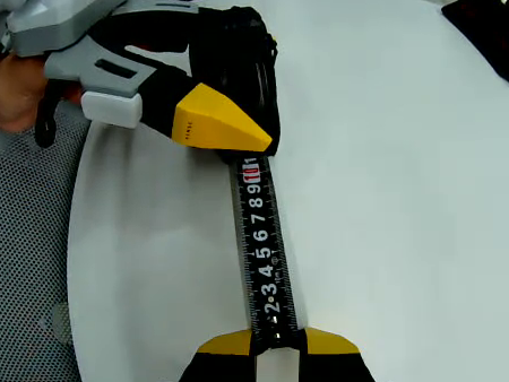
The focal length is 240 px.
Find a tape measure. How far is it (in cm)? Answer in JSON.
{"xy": [265, 267], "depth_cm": 11.6}
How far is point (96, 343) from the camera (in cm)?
11.9
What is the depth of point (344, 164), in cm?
15.6
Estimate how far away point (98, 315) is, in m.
0.13
